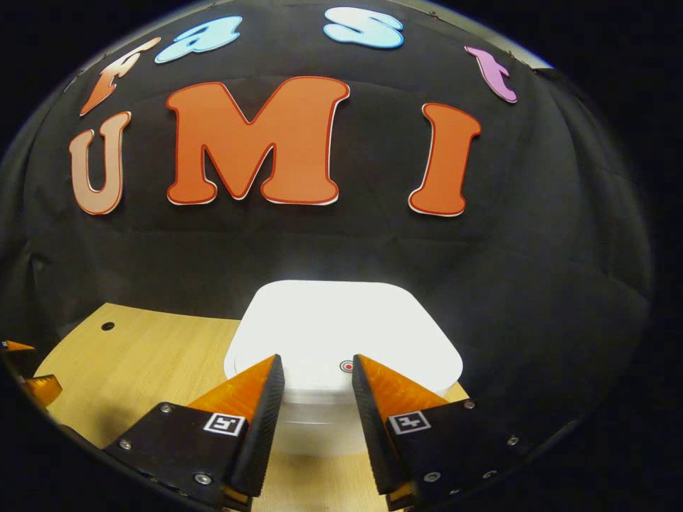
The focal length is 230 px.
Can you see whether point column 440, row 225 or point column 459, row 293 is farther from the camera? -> Point column 459, row 293
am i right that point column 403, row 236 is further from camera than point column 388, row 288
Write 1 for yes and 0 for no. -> 1
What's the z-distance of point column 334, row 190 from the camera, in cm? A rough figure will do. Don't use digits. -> Forty-one centimetres
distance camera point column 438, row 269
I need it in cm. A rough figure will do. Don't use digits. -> Fifty-six centimetres
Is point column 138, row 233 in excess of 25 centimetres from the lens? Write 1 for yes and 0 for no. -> 1
